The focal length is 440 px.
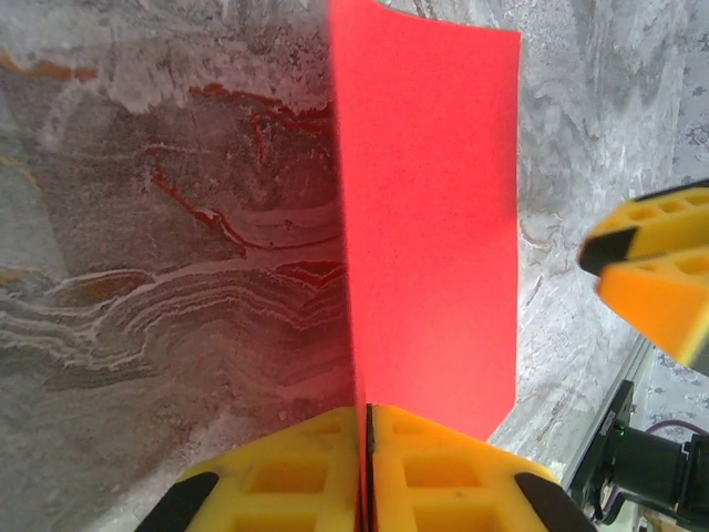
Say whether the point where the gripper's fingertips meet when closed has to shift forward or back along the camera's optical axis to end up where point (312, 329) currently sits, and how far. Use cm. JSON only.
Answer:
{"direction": "forward", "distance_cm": 2.6}

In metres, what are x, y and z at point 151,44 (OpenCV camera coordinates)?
(-0.038, -0.040, 0.078)

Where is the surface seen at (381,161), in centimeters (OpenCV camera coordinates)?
(0.7, -3.2, 13.0)

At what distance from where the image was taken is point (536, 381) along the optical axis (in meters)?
0.270

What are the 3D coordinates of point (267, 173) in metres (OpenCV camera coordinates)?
(-0.021, -0.022, 0.100)

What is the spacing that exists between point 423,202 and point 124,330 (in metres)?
0.101

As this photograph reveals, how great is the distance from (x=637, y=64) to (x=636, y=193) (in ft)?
0.398

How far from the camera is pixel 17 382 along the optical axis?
70mm

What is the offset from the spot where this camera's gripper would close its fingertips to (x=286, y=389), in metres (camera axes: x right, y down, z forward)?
(-0.021, -0.003, 0.022)

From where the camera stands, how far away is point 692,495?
386 millimetres

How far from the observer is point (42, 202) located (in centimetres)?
6.9

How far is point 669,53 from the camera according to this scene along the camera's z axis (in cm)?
44.6

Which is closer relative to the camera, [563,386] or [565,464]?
[563,386]

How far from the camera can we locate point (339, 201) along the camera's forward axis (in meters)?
0.119

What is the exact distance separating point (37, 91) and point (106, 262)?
0.095ft

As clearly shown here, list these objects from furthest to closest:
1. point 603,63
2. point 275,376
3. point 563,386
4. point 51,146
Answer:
point 563,386
point 603,63
point 275,376
point 51,146

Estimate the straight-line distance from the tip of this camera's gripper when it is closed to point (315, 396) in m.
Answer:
0.033

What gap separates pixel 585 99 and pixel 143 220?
0.895ft

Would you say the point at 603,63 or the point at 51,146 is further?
the point at 603,63

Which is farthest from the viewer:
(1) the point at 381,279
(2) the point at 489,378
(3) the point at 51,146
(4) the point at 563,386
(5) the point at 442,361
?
(4) the point at 563,386

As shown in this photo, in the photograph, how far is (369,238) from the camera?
131 millimetres

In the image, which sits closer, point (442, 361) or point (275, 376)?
point (275, 376)

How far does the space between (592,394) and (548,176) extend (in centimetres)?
25.8

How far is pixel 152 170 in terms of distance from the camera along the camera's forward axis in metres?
0.081

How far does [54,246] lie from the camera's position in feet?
0.234

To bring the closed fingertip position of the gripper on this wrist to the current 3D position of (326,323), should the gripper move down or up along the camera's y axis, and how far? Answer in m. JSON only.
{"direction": "up", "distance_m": 0.019}

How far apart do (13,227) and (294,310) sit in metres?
0.061
